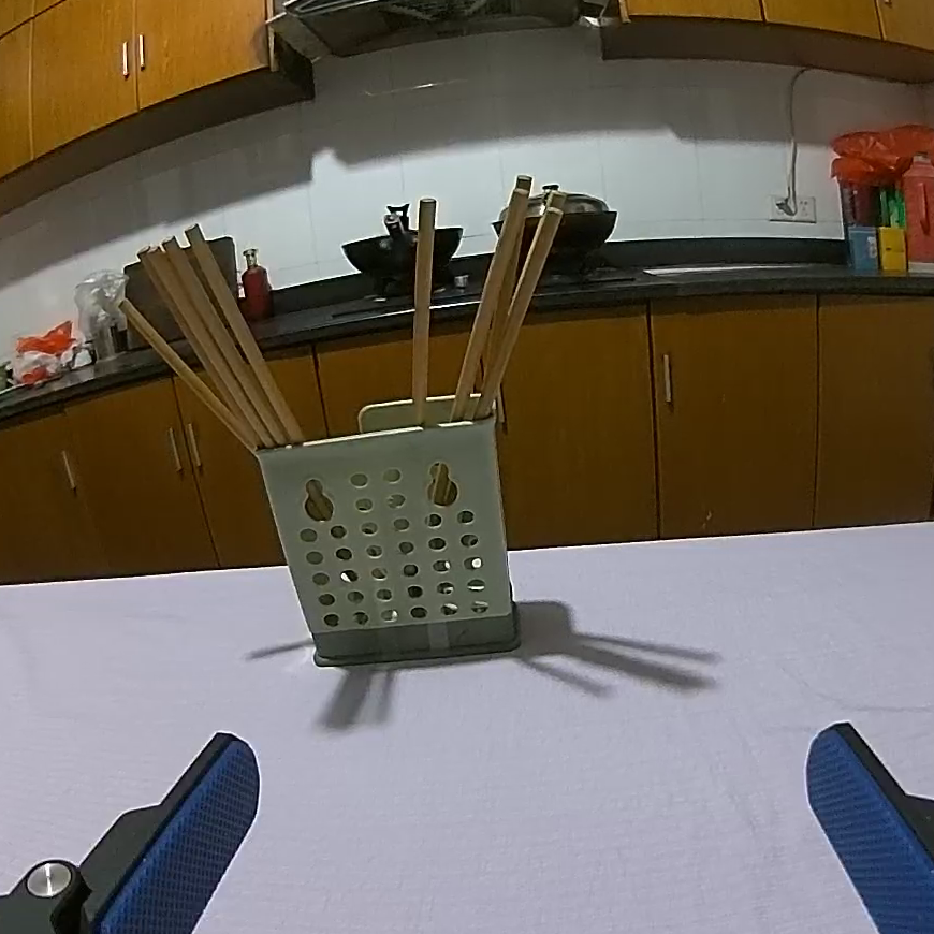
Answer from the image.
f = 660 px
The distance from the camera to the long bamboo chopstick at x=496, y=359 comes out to 32.7 centimetres.
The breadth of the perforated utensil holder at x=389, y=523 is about 13.1 centimetres.
